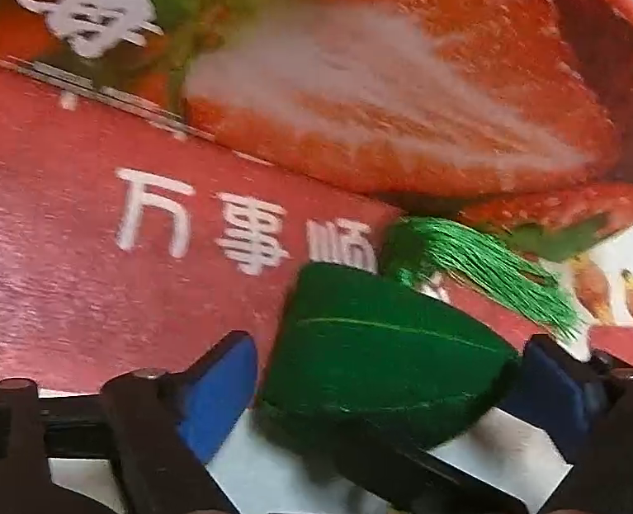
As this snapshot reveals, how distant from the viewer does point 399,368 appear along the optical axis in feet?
0.548

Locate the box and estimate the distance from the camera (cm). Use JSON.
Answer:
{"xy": [318, 13], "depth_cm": 15.7}

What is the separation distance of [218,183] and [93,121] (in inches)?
1.87

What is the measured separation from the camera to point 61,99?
18.4cm

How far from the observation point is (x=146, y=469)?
7.7cm

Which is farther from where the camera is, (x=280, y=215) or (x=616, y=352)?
(x=616, y=352)

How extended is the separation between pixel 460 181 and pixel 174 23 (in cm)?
12.3

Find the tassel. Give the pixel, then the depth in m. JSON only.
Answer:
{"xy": [483, 269], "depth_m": 0.254}

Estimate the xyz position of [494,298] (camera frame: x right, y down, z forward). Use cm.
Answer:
(7.7, 1.9, 26.0)

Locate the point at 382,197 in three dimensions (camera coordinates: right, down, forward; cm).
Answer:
(2.6, -2.3, 23.8)

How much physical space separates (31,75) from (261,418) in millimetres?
129

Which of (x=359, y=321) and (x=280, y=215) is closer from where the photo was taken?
(x=359, y=321)

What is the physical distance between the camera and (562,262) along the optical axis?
0.309 metres

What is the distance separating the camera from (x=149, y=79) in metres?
0.181

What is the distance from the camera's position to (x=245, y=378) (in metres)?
0.144

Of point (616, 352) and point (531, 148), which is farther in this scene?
point (616, 352)

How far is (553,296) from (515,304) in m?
0.031

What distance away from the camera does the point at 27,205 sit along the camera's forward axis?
6.51 inches

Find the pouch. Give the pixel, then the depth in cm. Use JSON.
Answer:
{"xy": [384, 368], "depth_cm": 16.6}

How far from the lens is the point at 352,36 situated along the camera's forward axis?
0.540 ft
